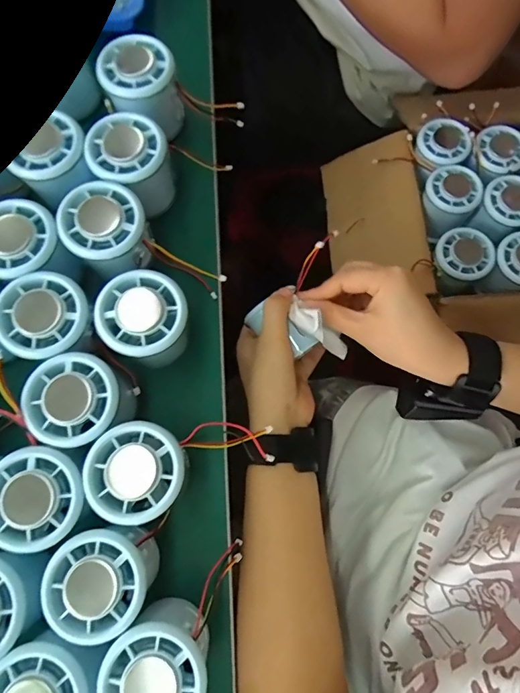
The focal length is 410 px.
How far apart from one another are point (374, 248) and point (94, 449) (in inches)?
13.34

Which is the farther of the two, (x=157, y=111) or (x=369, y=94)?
(x=369, y=94)

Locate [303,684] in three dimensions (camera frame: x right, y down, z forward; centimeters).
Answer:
(2.8, 21.5, 26.4)

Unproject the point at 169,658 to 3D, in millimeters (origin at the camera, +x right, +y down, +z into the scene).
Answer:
(-49, 168, 223)

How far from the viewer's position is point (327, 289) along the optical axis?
0.349m

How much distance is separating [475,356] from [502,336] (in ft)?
0.504

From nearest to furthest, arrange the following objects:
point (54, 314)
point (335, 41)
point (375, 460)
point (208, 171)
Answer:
1. point (54, 314)
2. point (208, 171)
3. point (375, 460)
4. point (335, 41)

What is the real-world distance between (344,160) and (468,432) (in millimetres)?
329

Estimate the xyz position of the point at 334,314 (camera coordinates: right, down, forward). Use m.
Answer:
(0.061, -0.026, 0.343)

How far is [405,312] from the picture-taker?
1.063 ft

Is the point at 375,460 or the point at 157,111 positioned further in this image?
the point at 375,460

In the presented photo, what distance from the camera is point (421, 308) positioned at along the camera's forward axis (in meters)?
0.326

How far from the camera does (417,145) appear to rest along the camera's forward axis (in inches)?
18.04

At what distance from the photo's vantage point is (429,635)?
0.916 feet

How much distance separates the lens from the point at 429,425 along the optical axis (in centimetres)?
38.4

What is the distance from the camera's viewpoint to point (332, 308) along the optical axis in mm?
343

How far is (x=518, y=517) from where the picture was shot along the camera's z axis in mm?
233

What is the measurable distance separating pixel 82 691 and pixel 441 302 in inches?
16.35

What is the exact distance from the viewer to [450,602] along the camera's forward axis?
0.262 meters

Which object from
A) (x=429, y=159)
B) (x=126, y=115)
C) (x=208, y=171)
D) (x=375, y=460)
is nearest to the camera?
(x=126, y=115)

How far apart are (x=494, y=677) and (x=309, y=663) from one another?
0.123 meters

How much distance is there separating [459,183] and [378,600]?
0.414 meters

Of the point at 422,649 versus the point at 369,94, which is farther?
the point at 369,94
